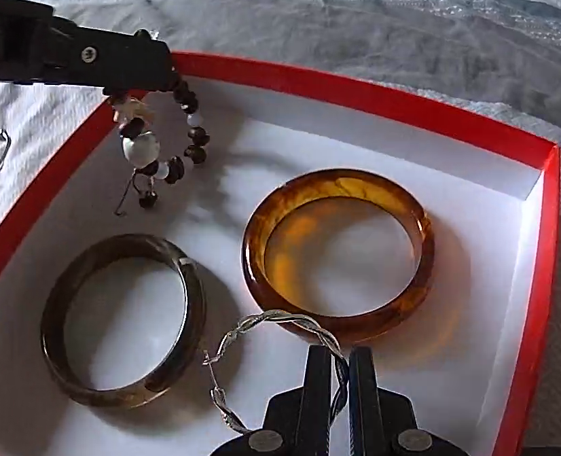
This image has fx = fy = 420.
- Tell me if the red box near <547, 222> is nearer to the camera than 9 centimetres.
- nope
